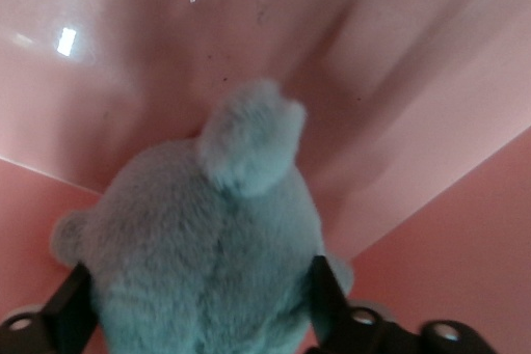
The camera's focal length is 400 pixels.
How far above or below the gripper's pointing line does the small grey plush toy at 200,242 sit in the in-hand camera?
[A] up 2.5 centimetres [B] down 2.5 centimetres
A

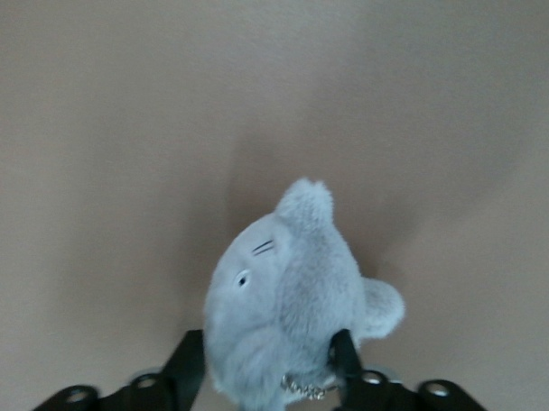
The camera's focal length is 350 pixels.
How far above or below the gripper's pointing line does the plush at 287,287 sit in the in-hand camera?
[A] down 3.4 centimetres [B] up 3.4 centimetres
B

